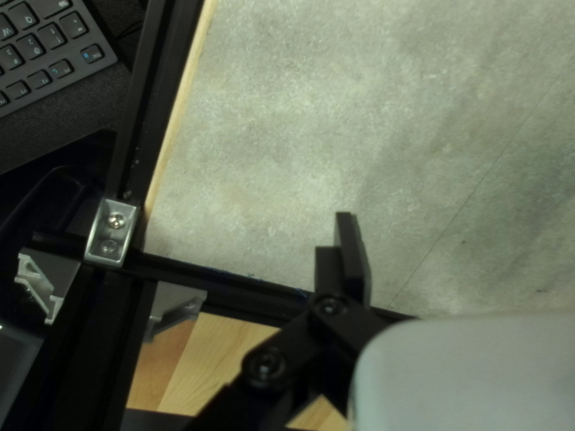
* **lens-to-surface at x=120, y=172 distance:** 22.5 cm
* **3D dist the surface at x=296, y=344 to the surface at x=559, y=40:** 20.2 cm
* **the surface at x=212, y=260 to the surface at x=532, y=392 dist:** 21.1 cm
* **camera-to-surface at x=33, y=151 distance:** 39.0 cm
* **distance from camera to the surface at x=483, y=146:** 23.3 cm
